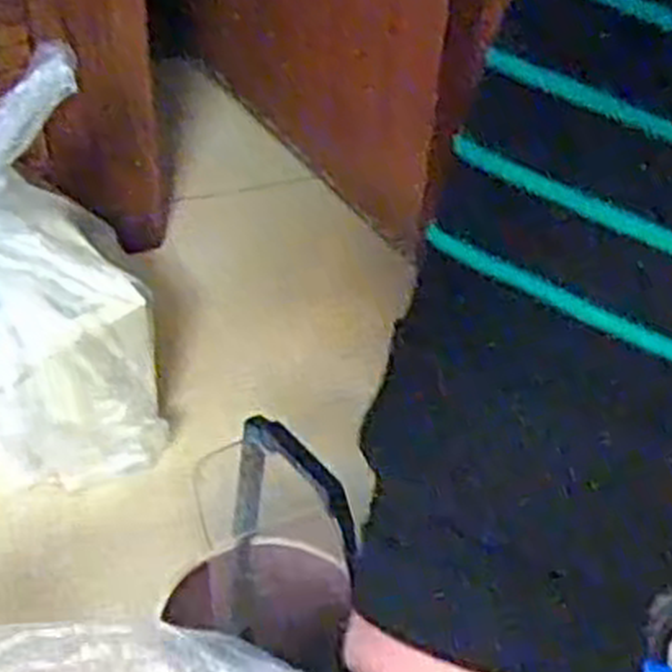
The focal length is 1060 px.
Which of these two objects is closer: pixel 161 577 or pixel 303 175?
pixel 161 577

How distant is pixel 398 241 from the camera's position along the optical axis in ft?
1.930

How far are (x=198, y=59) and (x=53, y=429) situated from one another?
0.316 m

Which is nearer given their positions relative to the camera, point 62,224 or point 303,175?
point 62,224

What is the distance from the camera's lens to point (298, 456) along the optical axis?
0.328m

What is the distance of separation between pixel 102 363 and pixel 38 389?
2.9 cm

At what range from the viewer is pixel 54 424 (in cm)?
46.2

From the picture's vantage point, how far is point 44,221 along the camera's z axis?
18.51 inches

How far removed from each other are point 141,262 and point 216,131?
126 mm

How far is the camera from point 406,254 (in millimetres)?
583

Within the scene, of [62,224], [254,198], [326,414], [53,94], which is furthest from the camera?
[254,198]

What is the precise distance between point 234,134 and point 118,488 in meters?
0.299

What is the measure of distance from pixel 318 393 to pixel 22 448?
0.520 ft

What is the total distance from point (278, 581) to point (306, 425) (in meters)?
0.191

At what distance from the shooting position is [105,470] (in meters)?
0.489

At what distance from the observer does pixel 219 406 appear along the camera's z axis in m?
0.549

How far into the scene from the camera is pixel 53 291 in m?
0.450

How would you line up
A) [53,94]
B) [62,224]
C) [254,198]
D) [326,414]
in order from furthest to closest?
1. [254,198]
2. [326,414]
3. [62,224]
4. [53,94]

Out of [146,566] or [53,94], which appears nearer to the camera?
[53,94]

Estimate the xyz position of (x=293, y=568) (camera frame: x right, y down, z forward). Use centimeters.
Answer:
(-1.4, 7.7, 35.5)

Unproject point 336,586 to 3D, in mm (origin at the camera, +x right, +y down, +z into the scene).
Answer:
(0, 82, 352)

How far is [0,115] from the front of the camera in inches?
17.26

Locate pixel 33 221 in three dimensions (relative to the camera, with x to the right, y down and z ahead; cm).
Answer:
(-13.3, -5.0, 46.4)
